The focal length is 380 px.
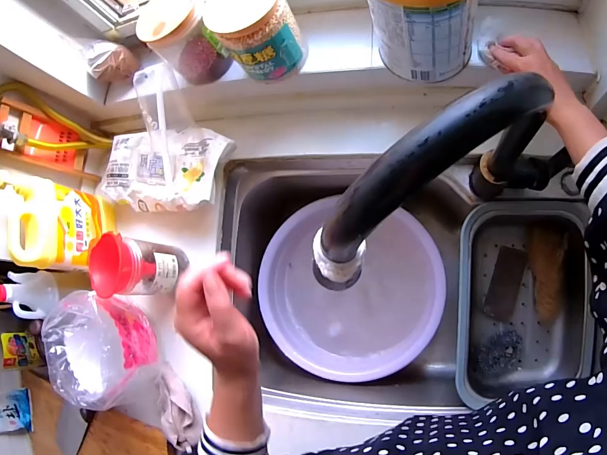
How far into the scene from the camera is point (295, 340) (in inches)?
27.26

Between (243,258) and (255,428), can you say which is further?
(243,258)

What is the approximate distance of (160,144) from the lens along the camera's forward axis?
0.559m

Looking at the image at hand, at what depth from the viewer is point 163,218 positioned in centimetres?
65.8

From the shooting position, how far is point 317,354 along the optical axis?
0.677m

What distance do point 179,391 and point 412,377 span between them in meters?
0.432

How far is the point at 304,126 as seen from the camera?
0.628m

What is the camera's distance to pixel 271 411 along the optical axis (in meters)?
0.560

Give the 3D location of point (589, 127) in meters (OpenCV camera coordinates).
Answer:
(0.299, -0.105, 0.309)

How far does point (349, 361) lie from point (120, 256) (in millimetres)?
439

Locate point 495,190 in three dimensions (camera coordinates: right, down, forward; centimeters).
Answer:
(28.4, -5.4, 51.5)

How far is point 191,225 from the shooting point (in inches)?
25.16

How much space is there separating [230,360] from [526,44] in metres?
0.476

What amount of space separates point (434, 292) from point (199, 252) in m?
0.403

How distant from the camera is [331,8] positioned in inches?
19.99

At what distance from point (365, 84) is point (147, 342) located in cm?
52.3

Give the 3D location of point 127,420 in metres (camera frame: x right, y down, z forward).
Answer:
(-0.339, 0.358, 0.589)

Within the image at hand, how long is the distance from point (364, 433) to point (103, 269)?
17.18 inches

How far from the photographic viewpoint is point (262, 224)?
0.675m
